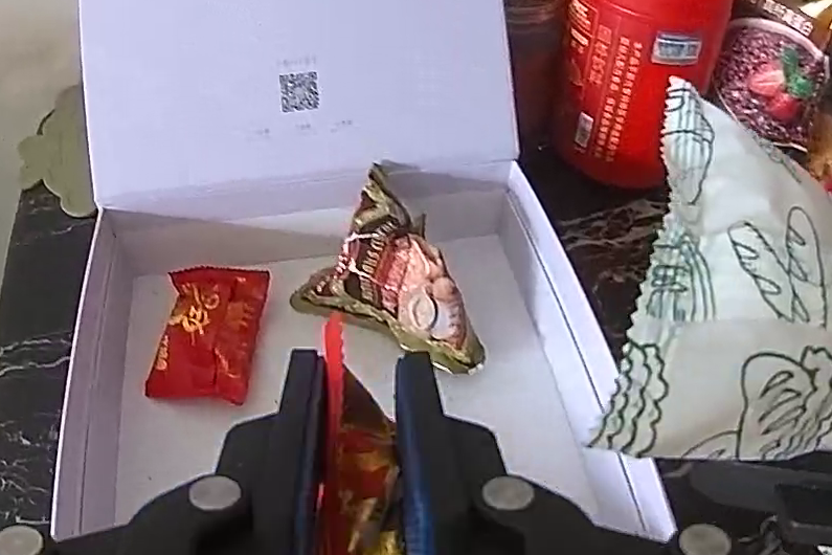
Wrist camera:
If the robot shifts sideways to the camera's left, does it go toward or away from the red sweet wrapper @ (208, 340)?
Toward
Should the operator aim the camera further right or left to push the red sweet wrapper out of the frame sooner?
Right
